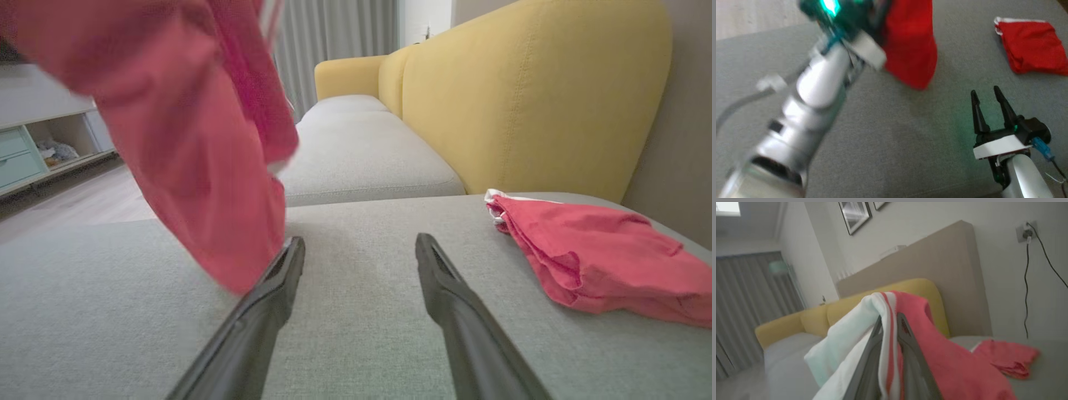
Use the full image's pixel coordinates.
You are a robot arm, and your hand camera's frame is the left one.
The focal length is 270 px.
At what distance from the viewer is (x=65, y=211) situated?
153.8cm

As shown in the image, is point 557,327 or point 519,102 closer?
point 557,327

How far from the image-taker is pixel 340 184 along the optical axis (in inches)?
24.10

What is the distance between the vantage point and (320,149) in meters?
0.782

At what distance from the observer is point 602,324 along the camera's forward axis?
0.205 m

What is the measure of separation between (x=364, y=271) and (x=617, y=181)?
1.973 ft

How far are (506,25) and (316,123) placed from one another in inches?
32.87

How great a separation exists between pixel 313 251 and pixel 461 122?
556 mm

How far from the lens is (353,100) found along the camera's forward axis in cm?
204.2

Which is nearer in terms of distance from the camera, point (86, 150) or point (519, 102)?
point (519, 102)

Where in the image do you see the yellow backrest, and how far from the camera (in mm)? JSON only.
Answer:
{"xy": [529, 94], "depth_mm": 474}

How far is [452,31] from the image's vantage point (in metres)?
0.839

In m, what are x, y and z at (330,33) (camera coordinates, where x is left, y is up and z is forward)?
(0.291, 2.189, 3.129)

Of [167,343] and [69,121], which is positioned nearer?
[167,343]

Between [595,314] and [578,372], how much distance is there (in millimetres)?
62

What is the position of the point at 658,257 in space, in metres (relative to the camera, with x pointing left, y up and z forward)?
(-0.263, -0.031, 0.227)

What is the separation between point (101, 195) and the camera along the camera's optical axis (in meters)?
1.739

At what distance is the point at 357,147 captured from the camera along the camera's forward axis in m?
0.781
